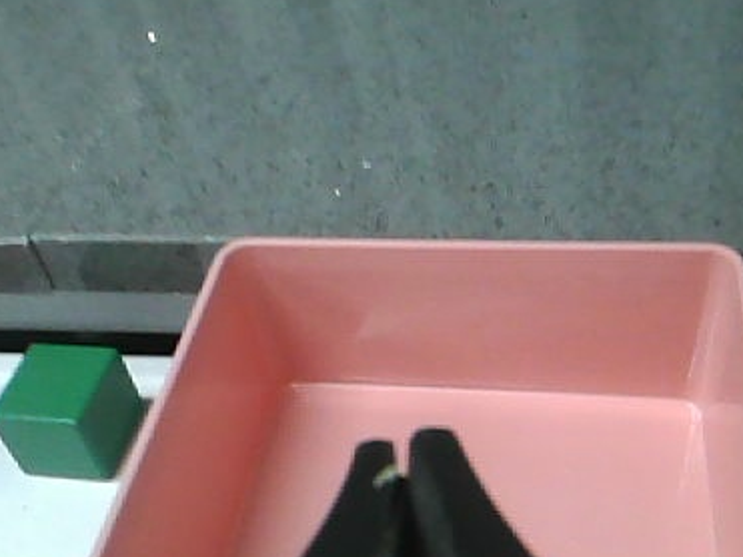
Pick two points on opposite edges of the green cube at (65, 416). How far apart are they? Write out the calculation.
Actual span ≈ 6.5 cm
Edges: (61, 475), (70, 345)
Span in pixels = √((70 − 61)² + (475 − 345)²) = 130 px
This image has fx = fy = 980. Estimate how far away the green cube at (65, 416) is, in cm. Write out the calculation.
Depth = focal length × actual span / span in pixels = 980 × 6.5 / 130 = 49.0 cm
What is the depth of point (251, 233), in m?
0.490
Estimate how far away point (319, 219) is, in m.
0.493
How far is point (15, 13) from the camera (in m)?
0.701
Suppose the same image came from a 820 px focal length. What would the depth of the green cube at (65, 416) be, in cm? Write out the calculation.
Depth = focal length × actual span / span in pixels = 820 × 6.5 / 130 = 41.0 cm
